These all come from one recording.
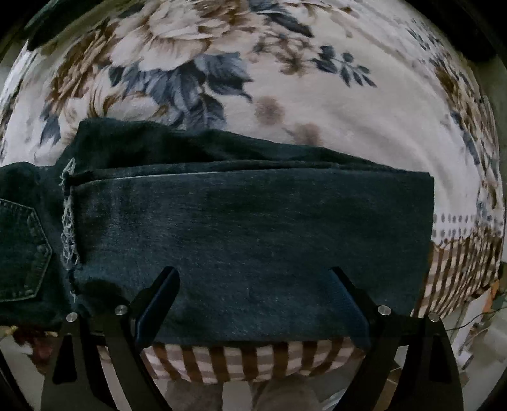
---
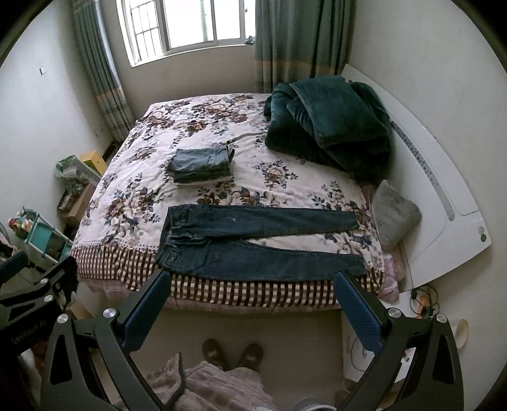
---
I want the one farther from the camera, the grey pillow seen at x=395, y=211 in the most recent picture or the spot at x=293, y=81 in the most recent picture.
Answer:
The spot at x=293, y=81 in the most recent picture
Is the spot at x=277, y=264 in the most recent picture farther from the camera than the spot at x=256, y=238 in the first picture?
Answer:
Yes
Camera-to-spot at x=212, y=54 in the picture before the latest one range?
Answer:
15.3 centimeters
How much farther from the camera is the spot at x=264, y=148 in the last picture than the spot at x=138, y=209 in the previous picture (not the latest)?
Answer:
116.1 centimeters
